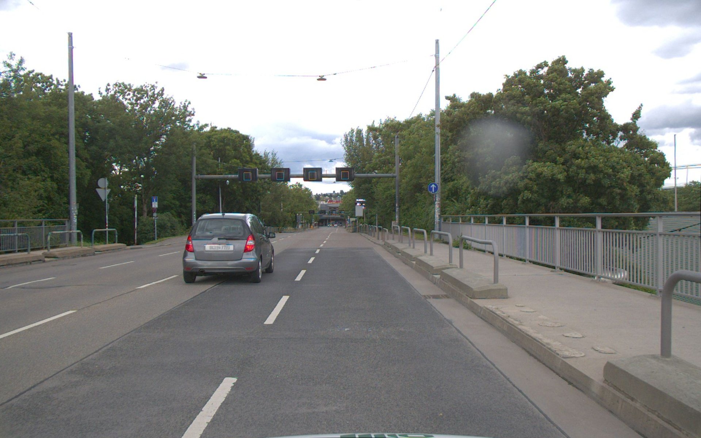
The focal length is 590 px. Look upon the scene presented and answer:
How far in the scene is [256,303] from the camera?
10.4 metres

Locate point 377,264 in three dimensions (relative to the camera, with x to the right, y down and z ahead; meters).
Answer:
(0.69, 1.53, 19.33)

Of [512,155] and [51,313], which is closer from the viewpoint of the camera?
[51,313]

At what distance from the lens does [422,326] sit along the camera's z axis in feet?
27.1

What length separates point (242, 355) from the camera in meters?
6.54

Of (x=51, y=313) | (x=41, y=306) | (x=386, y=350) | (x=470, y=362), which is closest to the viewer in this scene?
(x=470, y=362)

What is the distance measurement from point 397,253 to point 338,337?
15.2 m

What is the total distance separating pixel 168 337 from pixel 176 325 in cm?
83

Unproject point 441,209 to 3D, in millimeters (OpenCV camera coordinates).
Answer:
(5184, -356, 35824)

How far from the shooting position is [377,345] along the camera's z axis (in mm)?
6979

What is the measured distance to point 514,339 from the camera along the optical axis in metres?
7.28

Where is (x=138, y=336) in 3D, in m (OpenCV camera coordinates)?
(-2.75, 1.45, 7.43)

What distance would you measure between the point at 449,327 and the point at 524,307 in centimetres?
137

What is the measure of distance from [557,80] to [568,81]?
231cm

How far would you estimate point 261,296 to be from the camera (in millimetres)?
11286

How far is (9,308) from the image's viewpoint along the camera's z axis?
10.1 meters

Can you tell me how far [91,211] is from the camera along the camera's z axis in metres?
63.3

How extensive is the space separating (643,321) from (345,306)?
15.1ft

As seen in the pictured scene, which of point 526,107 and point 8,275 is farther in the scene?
point 526,107

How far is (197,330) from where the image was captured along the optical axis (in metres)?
7.91

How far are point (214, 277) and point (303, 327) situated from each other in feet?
16.9

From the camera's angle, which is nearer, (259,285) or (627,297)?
(627,297)

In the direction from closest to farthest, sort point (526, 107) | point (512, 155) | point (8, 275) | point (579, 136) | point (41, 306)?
point (41, 306), point (8, 275), point (526, 107), point (579, 136), point (512, 155)
